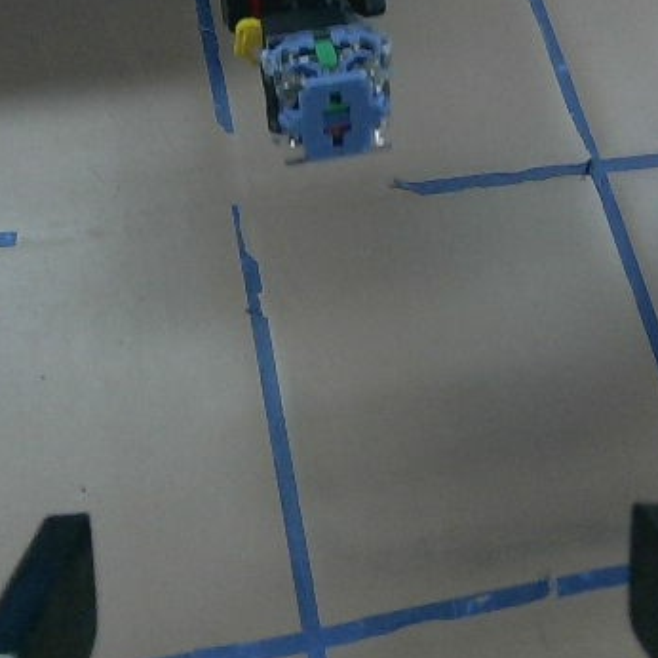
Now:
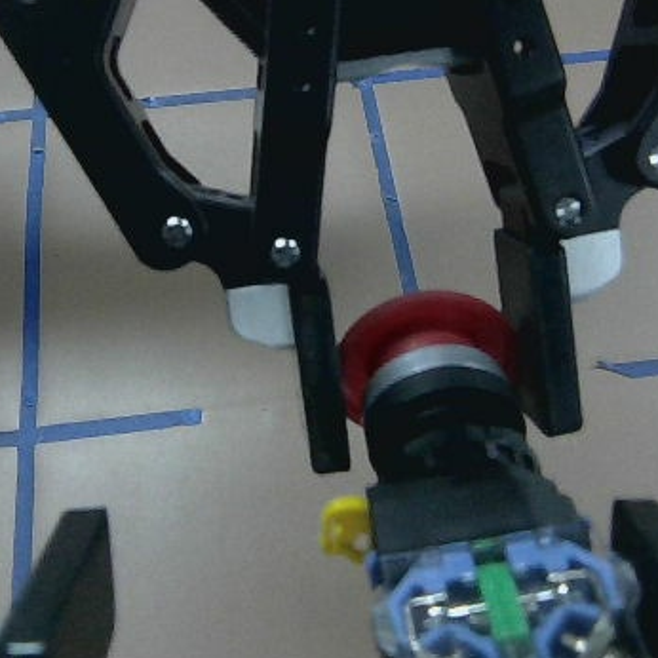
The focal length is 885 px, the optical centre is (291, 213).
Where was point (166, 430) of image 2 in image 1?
out of view
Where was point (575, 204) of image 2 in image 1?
moved
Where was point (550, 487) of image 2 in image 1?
moved
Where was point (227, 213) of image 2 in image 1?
moved
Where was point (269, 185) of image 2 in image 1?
moved
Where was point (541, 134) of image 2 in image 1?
moved
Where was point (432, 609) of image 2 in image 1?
moved
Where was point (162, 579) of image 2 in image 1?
out of view
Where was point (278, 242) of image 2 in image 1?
moved
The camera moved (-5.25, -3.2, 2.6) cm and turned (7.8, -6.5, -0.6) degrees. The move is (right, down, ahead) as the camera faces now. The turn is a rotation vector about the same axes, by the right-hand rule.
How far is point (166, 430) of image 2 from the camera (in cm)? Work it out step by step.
In image 1: out of view, so can't triangulate
Depth by eye ≈ 51.3 cm
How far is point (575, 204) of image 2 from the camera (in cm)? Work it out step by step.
In image 1: it moved, so can't triangulate
Depth by eye ≈ 16.6 cm
